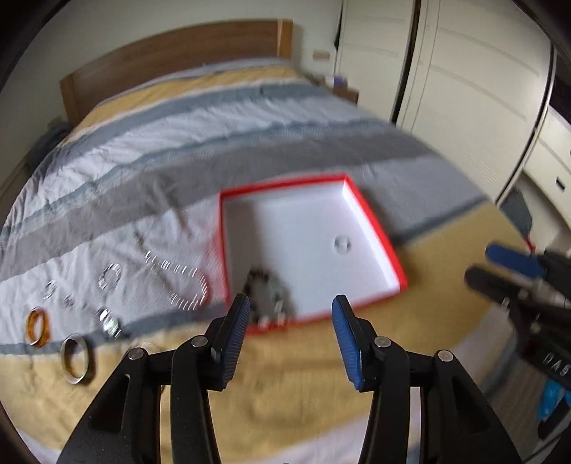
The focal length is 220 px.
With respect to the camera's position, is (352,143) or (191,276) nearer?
(191,276)

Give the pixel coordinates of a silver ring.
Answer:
(343, 245)

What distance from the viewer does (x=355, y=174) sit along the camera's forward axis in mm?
419

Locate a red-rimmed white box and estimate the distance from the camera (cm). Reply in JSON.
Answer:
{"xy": [375, 228], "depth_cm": 28.6}

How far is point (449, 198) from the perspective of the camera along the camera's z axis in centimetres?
40.5

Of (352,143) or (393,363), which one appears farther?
(352,143)

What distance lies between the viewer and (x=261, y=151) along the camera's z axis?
45.8cm

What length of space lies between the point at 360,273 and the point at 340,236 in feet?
0.212

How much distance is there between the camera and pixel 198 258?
0.922ft

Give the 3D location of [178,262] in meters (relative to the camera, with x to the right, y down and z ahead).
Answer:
(-0.153, 0.026, 0.274)

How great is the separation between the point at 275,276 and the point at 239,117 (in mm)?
563

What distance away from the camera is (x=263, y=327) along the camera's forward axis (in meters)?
0.212

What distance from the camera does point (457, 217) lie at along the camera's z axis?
0.366 metres

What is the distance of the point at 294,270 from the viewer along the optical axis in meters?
0.282

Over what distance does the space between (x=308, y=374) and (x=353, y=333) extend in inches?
6.05

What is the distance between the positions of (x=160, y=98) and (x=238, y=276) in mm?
1194

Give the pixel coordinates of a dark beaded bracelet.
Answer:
[268, 296]

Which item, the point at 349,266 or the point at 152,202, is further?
the point at 152,202

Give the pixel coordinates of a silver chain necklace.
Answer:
[178, 282]

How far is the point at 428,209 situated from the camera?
0.371m

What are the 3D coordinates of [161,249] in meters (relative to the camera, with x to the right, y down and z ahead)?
(-0.189, 0.010, 0.284)
